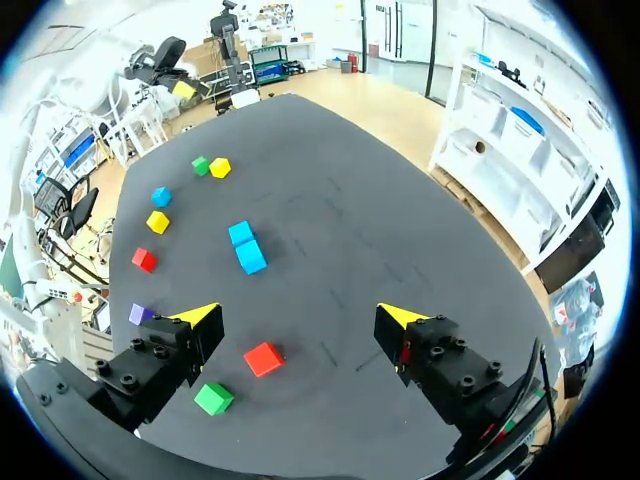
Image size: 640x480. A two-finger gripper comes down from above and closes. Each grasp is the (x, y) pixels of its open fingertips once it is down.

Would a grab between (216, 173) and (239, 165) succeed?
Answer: No

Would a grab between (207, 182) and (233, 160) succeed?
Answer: Yes

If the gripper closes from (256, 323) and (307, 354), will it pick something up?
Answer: No

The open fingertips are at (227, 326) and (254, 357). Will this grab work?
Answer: No

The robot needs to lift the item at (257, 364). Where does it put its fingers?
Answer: [[249, 371], [286, 348]]

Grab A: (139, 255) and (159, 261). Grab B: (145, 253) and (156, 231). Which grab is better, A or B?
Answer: A

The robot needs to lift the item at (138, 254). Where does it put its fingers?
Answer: [[142, 276], [151, 251]]

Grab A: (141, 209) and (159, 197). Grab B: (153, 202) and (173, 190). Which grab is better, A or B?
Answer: B

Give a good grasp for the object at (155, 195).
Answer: [[153, 208], [173, 190]]

